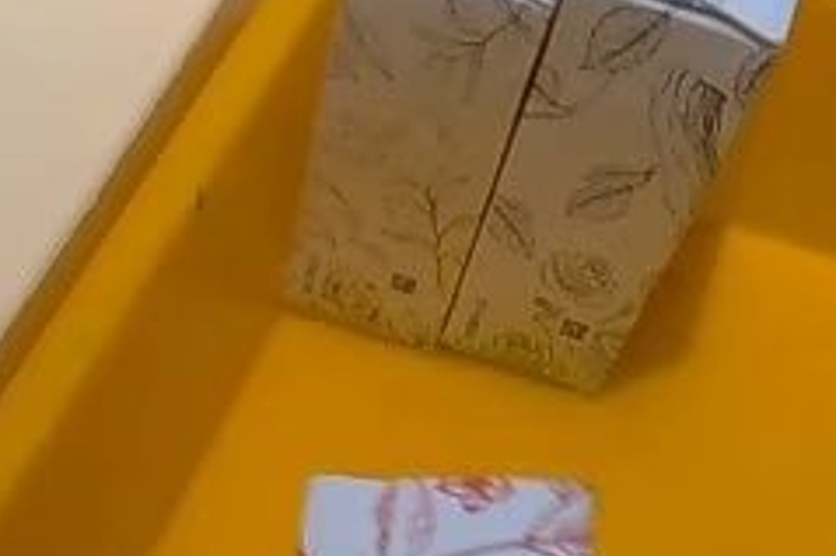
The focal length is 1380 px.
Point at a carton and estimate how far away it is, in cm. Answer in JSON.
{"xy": [680, 1], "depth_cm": 21.3}
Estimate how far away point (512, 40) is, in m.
0.22
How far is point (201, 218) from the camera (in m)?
0.24
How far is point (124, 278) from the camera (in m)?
0.22
